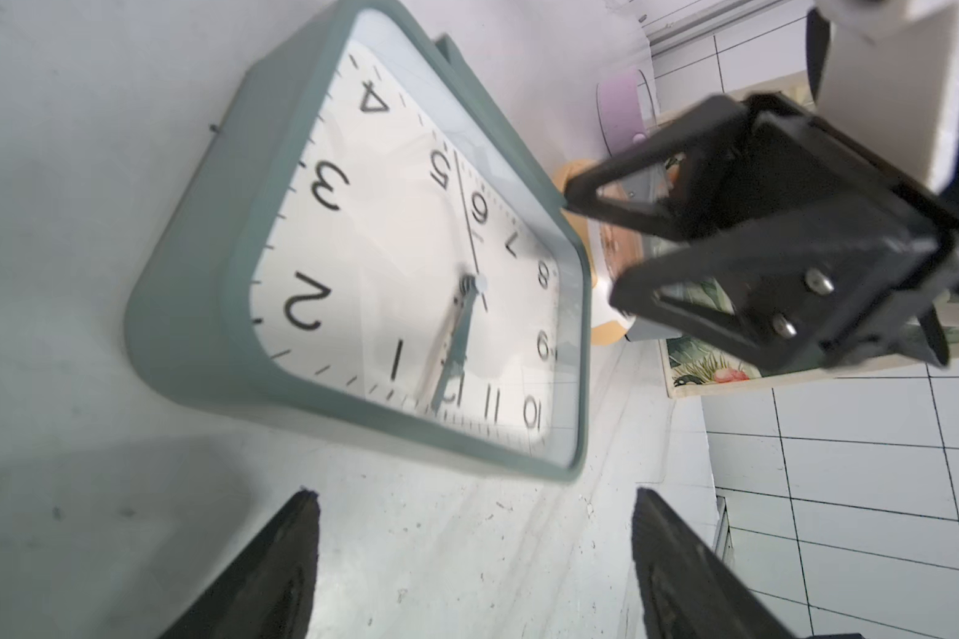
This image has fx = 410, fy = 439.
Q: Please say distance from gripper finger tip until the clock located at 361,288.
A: 5.5cm
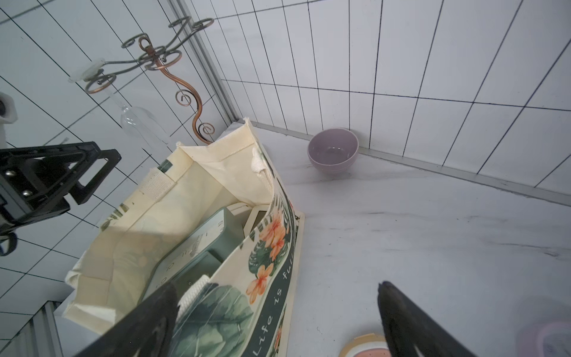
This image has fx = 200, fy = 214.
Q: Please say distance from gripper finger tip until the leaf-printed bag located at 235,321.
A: 11.8cm
